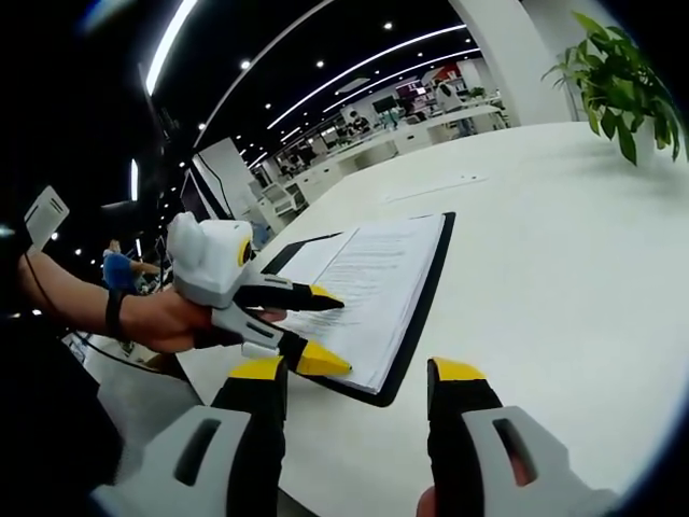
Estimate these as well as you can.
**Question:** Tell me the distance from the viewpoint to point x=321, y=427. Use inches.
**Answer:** 6.7 in

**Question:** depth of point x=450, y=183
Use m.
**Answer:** 0.469 m

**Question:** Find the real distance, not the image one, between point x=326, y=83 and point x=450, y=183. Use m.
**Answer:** 5.432 m

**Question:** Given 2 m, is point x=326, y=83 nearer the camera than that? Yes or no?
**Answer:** no

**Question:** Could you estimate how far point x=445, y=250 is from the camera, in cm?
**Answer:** 29.3 cm

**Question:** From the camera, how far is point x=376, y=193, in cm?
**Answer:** 66.7 cm

